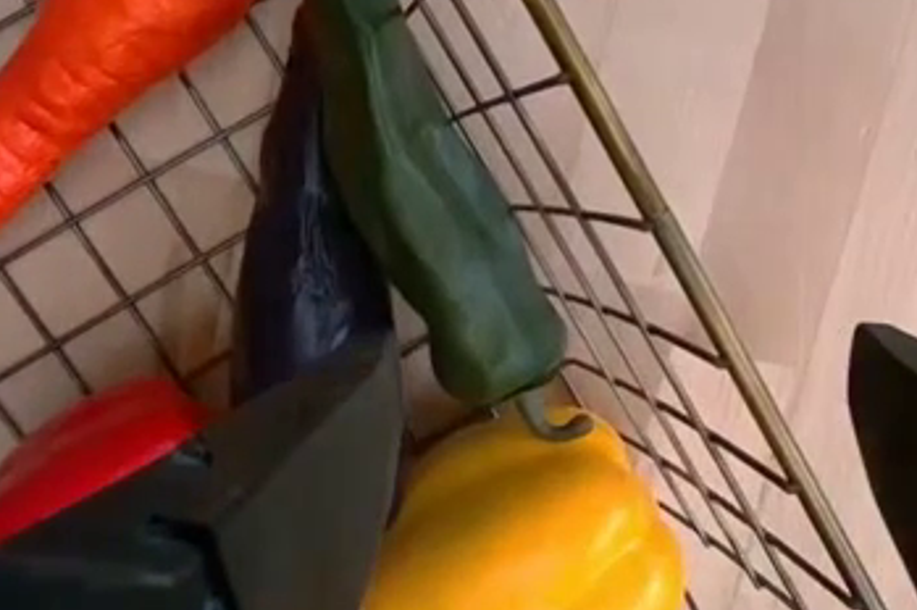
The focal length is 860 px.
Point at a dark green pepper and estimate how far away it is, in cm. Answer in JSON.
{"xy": [419, 182], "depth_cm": 20.0}
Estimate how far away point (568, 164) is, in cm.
26.8
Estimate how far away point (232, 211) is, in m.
0.259
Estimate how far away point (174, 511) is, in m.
0.061
